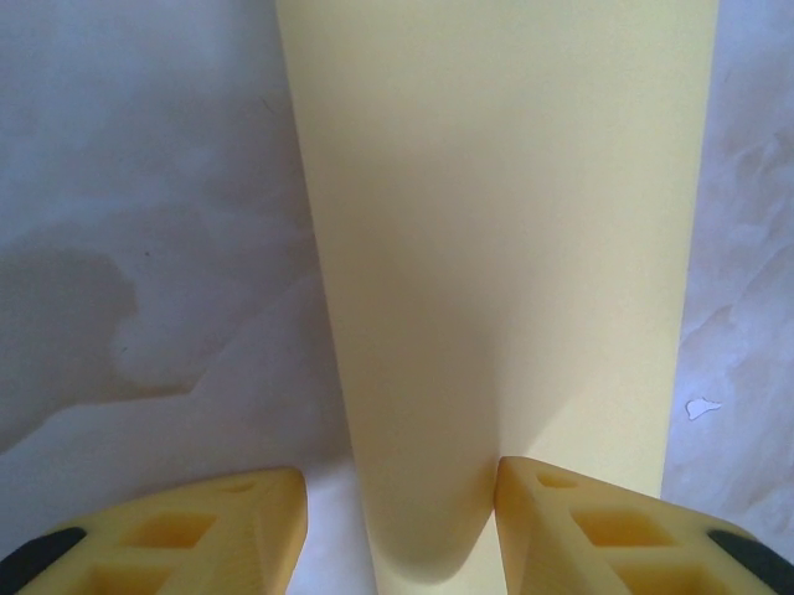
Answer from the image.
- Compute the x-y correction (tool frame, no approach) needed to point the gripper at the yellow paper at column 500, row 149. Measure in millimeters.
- Aligning the claw with the yellow paper at column 500, row 149 in the end effector's frame takes 17 millimeters to the right and 59 millimeters up.
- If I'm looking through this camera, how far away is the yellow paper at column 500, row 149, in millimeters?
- Measured from the camera, the yellow paper at column 500, row 149 is 79 millimeters away.
